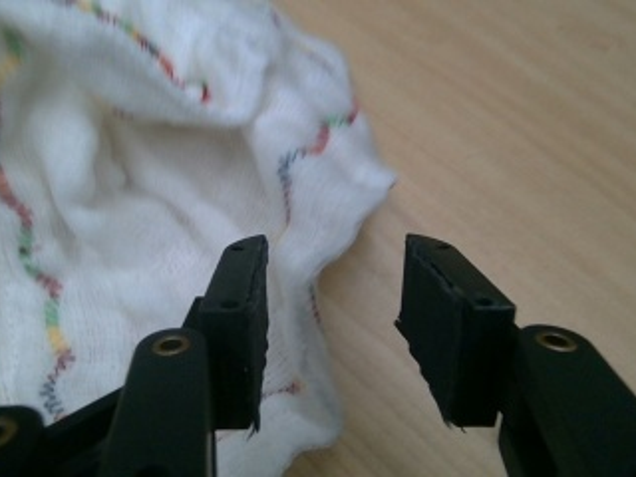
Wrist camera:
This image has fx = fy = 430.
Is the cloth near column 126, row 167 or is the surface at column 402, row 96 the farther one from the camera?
The surface at column 402, row 96.

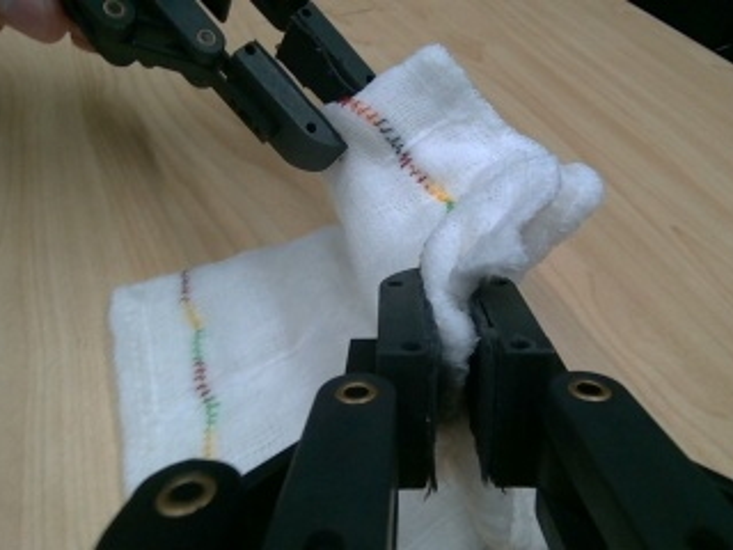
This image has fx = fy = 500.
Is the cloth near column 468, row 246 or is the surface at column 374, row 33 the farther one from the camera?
The surface at column 374, row 33.

